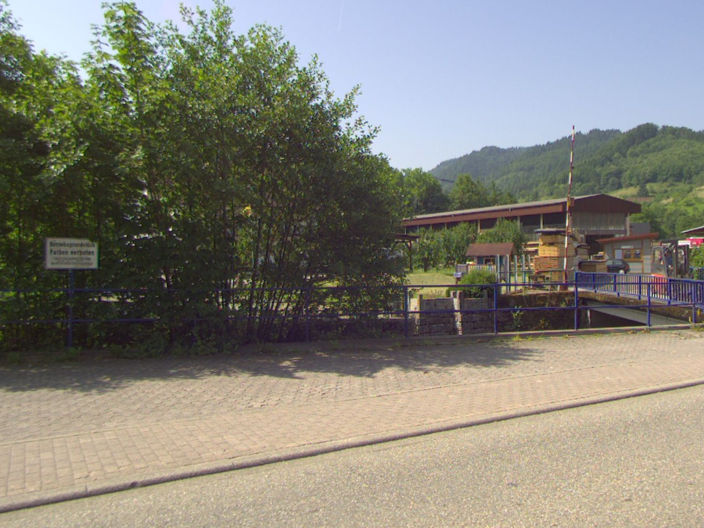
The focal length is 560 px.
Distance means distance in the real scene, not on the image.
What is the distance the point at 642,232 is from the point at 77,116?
52565 millimetres

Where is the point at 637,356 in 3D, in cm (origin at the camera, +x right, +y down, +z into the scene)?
(457, 142, 891)

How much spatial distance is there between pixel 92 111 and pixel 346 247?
495 cm

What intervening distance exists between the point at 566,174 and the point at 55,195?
910 inches

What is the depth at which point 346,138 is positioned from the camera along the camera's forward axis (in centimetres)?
1045

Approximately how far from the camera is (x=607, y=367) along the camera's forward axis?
7.97m

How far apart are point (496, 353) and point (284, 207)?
5.38 metres

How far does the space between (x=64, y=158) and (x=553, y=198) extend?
254 ft

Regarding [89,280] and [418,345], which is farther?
[89,280]

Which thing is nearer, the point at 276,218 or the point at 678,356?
the point at 678,356

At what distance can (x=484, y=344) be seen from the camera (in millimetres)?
10433

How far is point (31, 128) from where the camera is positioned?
9267mm

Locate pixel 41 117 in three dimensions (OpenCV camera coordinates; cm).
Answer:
(-513, -233, 932)

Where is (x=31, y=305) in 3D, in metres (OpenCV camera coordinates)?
(-5.24, 0.65, 9.31)

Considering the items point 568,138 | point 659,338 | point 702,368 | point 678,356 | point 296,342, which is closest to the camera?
point 702,368

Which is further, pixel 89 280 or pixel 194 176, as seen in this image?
pixel 89 280

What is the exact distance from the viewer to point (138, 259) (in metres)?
9.69

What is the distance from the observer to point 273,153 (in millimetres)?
10569

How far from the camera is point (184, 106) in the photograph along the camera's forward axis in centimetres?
848

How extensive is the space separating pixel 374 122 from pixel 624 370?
5.89 m

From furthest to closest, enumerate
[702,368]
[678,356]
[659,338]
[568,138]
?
[568,138] > [659,338] > [678,356] > [702,368]

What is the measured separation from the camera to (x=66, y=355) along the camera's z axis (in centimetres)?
918

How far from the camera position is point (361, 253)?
38.2ft
